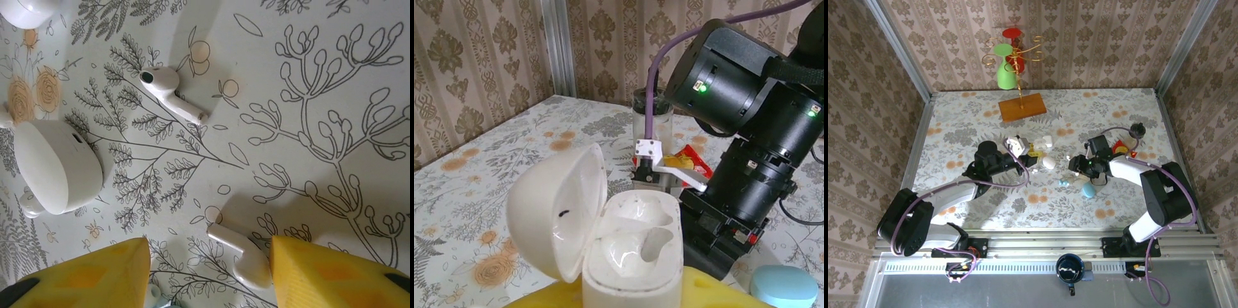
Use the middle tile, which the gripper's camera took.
<question>Please report the distance between the lens and the open white charging case at x=632, y=294. I need it in centimeters.</question>
<answer>Roughly 5.5 centimetres from the viewpoint.</answer>
<question>depth from camera for pixel x=567, y=164
I need it in centimeters.</question>
<answer>The camera is 7.2 centimetres from pixel x=567, y=164.</answer>
<question>quick q: pixel x=418, y=178 farther from cam than pixel x=799, y=159? Return a boolean.</question>
<answer>True</answer>
